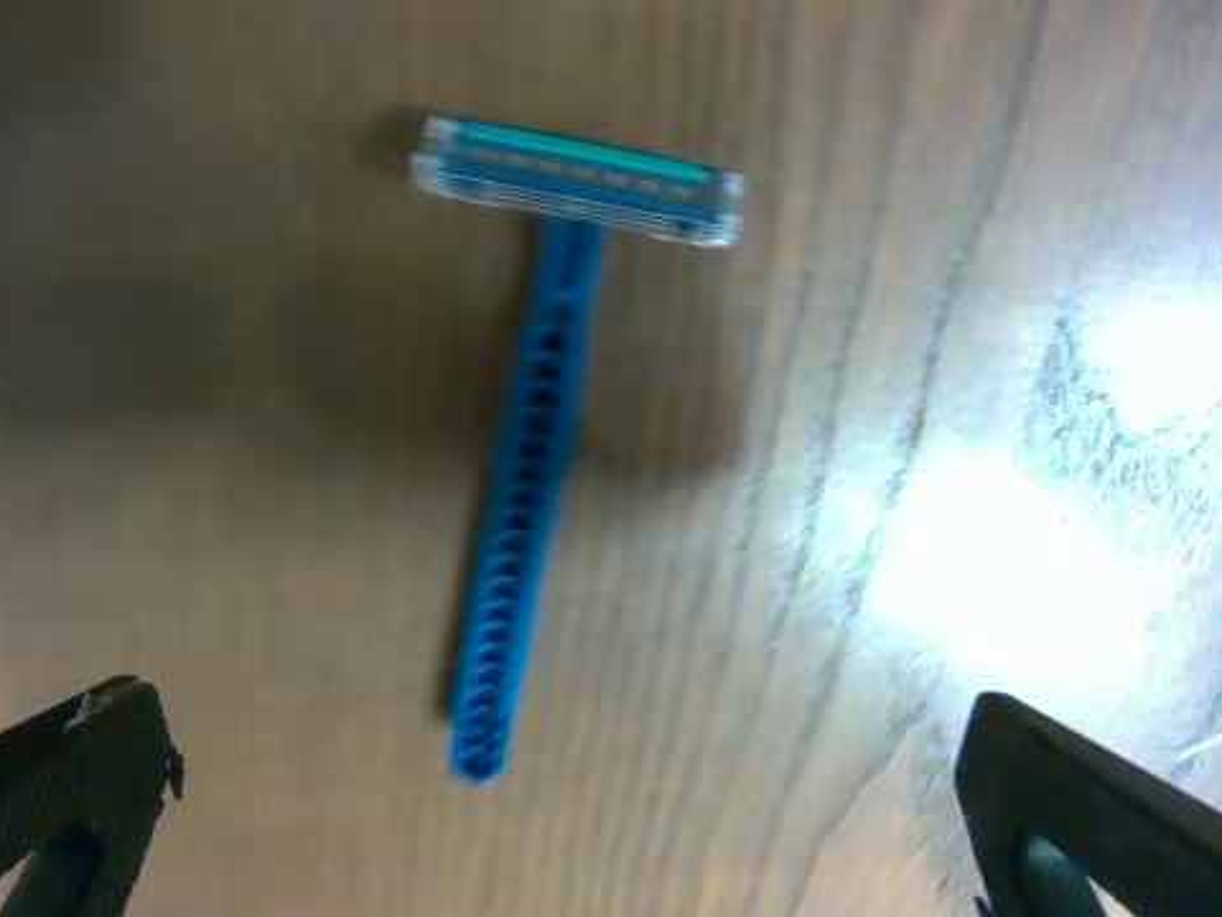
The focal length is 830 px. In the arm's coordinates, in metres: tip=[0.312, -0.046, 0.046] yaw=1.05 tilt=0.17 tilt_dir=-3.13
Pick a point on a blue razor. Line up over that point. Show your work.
Blue razor: pixel (591, 187)
Where the gripper would land: (580, 559)
Offset right in the picture: about 0.002 m
Offset up in the picture: about 0.063 m
Picture right, in the arm's axes = (cos(yaw), sin(yaw)) = (cos(1.05), sin(1.05)) = (0.498, 0.867)
Picture up, in the arm's axes = (-sin(yaw), cos(yaw)) = (-0.867, 0.498)
Move = offset right * picture right + offset up * picture up = 0.002 * (0.498, 0.867) + 0.063 * (-0.867, 0.498) = (-0.054, 0.033) m
New position = tip + move = (0.312, -0.046) + (-0.054, 0.033) = (0.258, -0.013) m
Length of the move = sqrt((-0.054)^2 + 0.033^2) = 0.063 m
Lined up before the move (within 0.02 m)? 0.063 >= 0.02, so no
